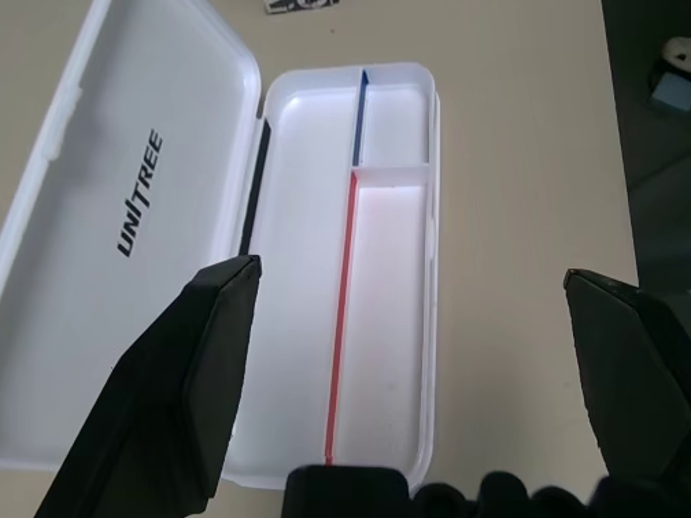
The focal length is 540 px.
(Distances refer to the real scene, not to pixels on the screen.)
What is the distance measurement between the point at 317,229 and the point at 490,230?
0.256 feet

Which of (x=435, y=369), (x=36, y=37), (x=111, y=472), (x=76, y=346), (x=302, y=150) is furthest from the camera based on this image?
(x=36, y=37)

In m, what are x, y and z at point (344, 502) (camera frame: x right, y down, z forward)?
(0.000, 0.027, 0.060)

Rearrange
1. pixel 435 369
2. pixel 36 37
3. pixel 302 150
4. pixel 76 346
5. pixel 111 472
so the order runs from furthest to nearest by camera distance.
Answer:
pixel 36 37
pixel 302 150
pixel 435 369
pixel 76 346
pixel 111 472

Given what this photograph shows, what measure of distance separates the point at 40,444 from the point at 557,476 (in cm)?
16.9

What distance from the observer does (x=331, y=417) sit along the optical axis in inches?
8.39

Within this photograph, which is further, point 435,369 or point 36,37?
point 36,37

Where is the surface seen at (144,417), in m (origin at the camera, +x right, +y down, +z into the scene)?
(-0.028, 0.022, 0.077)

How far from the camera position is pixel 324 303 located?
23.4cm

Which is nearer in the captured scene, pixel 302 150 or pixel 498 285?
pixel 498 285

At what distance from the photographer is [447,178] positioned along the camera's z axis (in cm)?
25.1

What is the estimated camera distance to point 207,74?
25.1cm

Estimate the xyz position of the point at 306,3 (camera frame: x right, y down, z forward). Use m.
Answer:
(-0.023, -0.151, 0.319)

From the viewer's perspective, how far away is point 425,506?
6.1 centimetres

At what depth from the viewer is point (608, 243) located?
0.723 ft

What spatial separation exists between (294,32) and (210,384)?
10.76 inches

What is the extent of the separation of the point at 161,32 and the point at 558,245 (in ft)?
0.620

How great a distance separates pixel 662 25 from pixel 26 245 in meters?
1.402

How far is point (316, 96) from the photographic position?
28.3 cm

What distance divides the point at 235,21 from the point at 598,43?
0.209 meters

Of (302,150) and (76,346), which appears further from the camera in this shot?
(302,150)

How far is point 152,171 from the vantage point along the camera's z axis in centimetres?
21.8

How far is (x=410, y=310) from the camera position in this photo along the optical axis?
0.742ft
